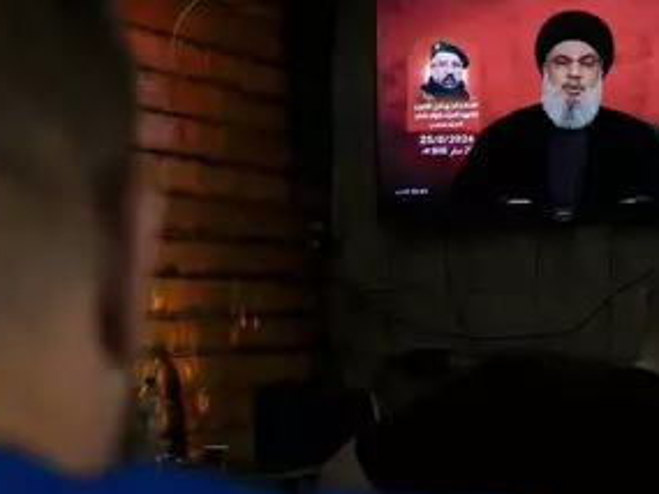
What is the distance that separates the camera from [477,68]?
4957mm

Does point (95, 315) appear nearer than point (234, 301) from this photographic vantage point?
Yes

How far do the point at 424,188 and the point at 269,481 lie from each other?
4.42 feet

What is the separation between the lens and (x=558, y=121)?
494 cm

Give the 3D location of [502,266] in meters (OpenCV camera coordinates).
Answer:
(0.50, 0.06, 5.22)

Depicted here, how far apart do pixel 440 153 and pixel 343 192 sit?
416 millimetres

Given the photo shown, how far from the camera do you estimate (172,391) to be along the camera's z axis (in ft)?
14.0

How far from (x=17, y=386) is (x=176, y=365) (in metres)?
3.81

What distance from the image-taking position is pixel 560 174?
4981 mm

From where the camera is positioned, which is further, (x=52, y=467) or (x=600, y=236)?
(x=600, y=236)

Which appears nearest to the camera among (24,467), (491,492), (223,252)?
(24,467)

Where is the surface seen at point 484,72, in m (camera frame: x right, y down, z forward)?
(0.42, -0.48, 4.95)

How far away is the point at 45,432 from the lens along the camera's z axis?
66 cm

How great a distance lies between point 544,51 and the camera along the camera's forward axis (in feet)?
16.2

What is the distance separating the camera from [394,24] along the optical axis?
16.4 feet

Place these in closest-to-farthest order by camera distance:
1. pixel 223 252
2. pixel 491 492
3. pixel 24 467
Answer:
pixel 24 467 → pixel 491 492 → pixel 223 252

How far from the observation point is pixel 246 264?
492 cm

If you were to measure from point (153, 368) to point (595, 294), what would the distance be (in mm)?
1491

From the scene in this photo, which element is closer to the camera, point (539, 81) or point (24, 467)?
point (24, 467)

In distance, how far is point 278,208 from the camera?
5.17 m

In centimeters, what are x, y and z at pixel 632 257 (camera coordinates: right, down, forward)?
(86, 3, 515)

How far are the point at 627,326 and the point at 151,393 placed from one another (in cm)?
159

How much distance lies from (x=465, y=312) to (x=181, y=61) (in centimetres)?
124
